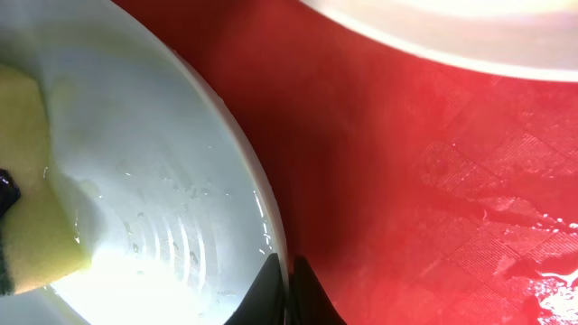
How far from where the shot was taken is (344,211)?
9.1cm

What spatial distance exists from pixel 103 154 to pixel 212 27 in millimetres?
68

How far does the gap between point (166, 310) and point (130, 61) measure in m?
0.103

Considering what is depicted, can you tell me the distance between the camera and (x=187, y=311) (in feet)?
0.402

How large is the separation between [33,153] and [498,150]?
0.550ft

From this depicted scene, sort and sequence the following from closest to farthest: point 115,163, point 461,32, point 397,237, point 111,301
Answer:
1. point 461,32
2. point 397,237
3. point 115,163
4. point 111,301

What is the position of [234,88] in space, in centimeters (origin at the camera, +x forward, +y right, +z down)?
(9.2, -1.6, -2.3)

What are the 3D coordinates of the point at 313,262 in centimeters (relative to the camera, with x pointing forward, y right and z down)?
(10.0, 0.9, 3.4)

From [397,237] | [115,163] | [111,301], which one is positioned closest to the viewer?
[397,237]

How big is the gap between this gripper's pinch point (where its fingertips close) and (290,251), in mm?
8

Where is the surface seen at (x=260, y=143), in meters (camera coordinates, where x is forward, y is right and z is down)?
(0.094, -0.008, -0.006)

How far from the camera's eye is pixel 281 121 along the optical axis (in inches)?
3.52

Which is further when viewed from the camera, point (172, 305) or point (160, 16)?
point (172, 305)

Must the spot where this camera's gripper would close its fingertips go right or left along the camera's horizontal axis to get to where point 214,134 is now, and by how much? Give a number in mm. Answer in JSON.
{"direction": "left", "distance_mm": 23}

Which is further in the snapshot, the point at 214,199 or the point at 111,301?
the point at 111,301

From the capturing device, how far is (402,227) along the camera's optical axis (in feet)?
0.283

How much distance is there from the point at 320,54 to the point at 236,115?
0.106 feet

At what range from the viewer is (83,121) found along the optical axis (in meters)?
0.113

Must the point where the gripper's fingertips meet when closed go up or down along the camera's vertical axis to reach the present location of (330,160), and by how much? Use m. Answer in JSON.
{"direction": "up", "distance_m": 0.035}

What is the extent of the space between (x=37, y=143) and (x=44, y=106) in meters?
0.016

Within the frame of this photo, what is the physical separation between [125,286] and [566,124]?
6.55 inches

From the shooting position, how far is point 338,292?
0.329 ft

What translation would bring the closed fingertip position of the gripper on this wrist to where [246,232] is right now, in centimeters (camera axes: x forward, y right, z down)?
(0.6, -1.4, -1.0)

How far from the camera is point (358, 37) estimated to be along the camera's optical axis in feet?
0.249

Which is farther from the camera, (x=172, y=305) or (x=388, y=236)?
(x=172, y=305)

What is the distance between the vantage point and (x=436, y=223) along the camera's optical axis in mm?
83

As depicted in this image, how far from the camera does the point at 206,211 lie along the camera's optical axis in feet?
0.342
